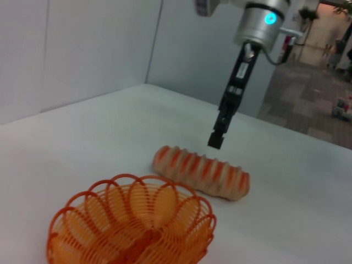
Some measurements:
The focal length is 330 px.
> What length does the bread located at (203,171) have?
Approximately 13.4 cm.
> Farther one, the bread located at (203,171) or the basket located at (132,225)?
That's the bread.
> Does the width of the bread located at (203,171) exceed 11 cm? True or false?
false
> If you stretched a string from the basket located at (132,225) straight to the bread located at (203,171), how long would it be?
roughly 13.8 cm
